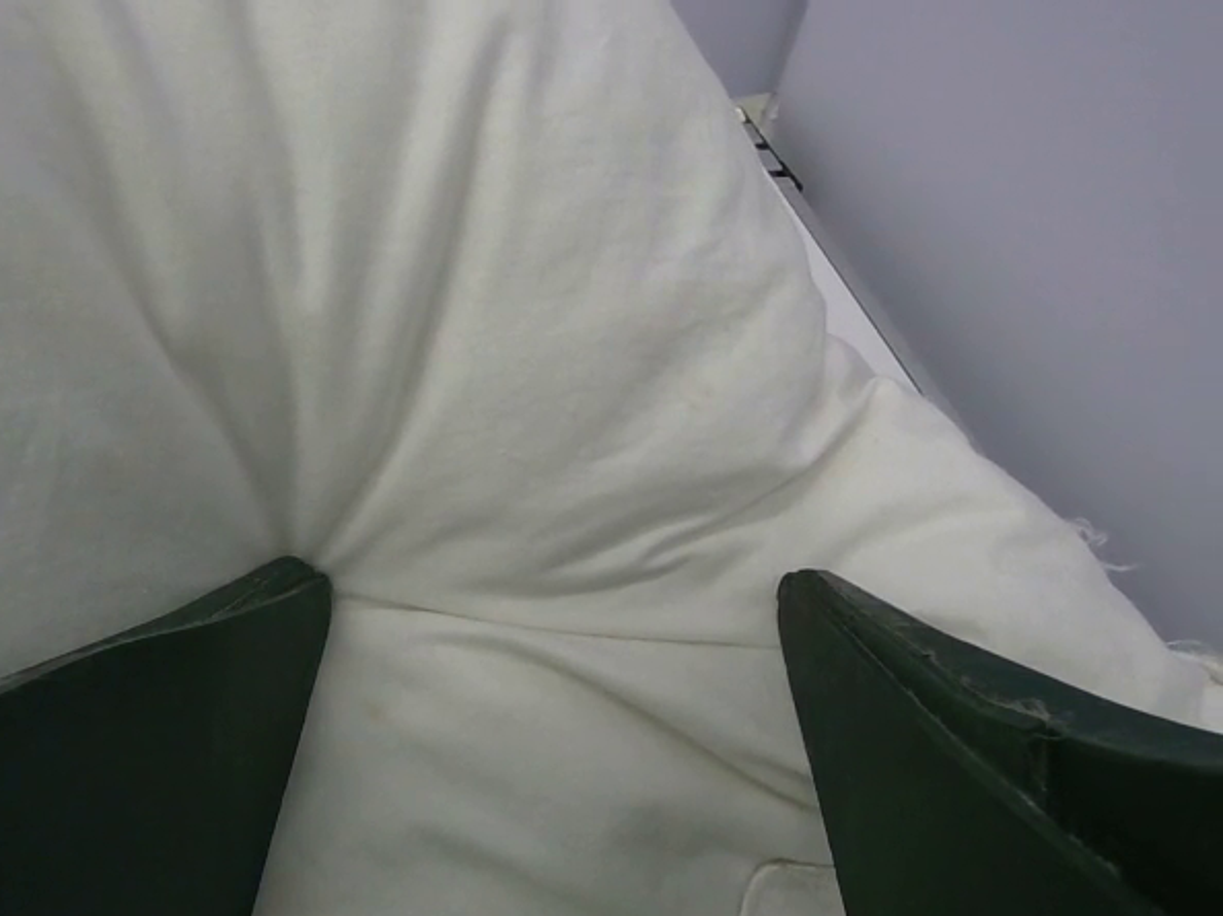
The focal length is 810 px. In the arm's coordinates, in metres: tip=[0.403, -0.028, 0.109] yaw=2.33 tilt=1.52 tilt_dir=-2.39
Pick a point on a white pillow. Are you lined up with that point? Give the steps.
White pillow: pixel (425, 299)
Going straight down, the gripper lands at: (543, 596)
Offset right in the picture: about -0.026 m
Offset up in the picture: about 0.033 m
Picture right, in the arm's axes = (cos(yaw), sin(yaw)) = (cos(2.33), sin(2.33)) = (-0.688, 0.725)
Picture up, in the arm's axes = (-sin(yaw), cos(yaw)) = (-0.725, -0.688)
Move = offset right * picture right + offset up * picture up = -0.026 * (-0.688, 0.725) + 0.033 * (-0.725, -0.688) = (-0.006, -0.042) m
Target = tip + move = (0.403, -0.028) + (-0.006, -0.042) = (0.397, -0.070) m
Length of the move = sqrt((-0.006)^2 + (-0.042)^2) = 0.042 m
Lined up (within 0.02 m)? 0.042 >= 0.02, so no
